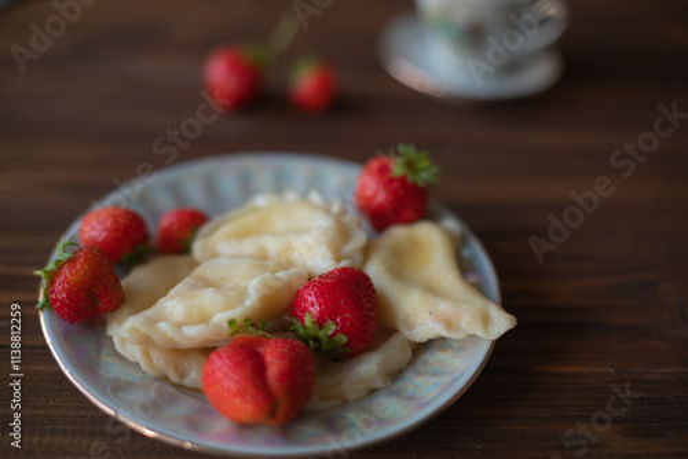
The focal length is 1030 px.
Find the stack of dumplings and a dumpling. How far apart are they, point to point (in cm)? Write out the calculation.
Stack of dumplings: pixel (273, 278), depth ≈ 42.8 cm
Dumpling: pixel (215, 303), depth ≈ 41.9 cm
Difference across the image ≈ 2.5 cm
Depth difference = 42.8 - 41.9 = 0.9 cm
Straight-line distance = √(difference across the image² + depth difference²) = √(2.5² + 0.9²) = 2.7 cm
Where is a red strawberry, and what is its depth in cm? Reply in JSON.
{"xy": [259, 378], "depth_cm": 38.6}
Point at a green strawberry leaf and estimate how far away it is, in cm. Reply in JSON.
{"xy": [52, 270], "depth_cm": 42.5}
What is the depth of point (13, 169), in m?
0.571
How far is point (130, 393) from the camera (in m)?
0.405
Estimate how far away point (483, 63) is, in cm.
67.7
